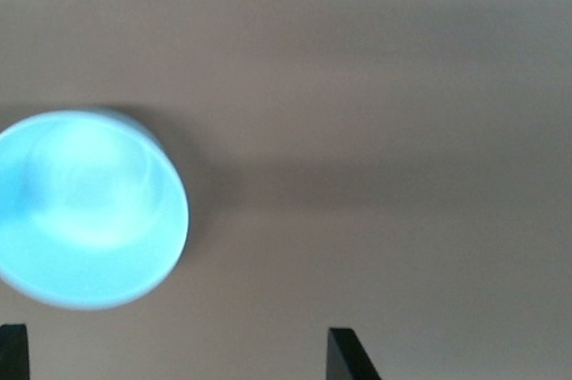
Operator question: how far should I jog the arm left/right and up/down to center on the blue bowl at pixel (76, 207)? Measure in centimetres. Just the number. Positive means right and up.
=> [-7.6, 0.7]
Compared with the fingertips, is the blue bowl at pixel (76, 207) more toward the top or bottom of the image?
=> top
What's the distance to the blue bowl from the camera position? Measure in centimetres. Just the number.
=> 32.1
